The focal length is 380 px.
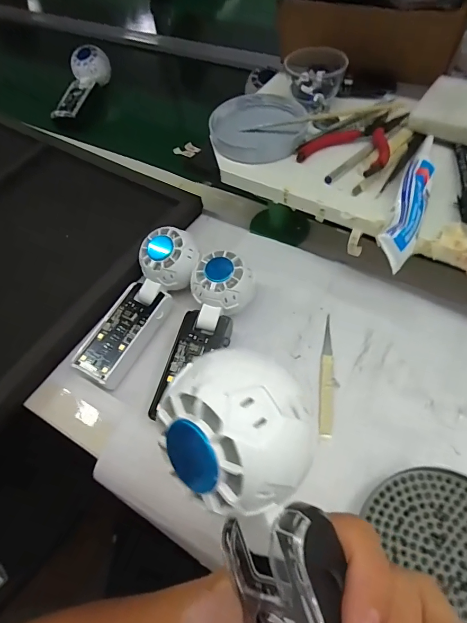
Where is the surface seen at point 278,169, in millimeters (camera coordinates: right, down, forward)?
(44, -141, 381)

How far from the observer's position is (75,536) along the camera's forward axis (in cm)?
57.6

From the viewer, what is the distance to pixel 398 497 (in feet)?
0.94

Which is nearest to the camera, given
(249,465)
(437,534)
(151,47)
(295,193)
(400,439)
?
(249,465)

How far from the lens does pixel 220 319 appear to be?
0.36m

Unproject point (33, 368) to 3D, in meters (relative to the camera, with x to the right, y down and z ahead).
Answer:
(-0.188, 0.054, 0.363)

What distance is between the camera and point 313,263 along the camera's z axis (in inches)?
16.63

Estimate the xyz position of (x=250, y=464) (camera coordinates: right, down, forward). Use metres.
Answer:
(0.006, 0.051, 0.128)

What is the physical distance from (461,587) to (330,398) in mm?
151

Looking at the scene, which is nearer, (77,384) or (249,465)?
(249,465)

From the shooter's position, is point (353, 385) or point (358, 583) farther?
point (353, 385)

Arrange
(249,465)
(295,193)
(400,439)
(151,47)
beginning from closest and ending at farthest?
1. (249,465)
2. (400,439)
3. (295,193)
4. (151,47)

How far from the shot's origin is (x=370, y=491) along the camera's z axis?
0.29 m

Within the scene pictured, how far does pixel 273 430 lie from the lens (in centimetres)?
13.2

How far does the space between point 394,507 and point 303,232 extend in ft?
0.96

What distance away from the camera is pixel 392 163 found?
361mm

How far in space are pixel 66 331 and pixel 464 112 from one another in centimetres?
43.0

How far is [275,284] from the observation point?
0.41 metres

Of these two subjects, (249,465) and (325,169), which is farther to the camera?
(325,169)

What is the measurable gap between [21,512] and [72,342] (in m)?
0.42

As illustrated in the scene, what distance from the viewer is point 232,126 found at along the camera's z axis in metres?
0.42

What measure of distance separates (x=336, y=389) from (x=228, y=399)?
23.3cm

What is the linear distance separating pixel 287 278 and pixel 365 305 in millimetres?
84
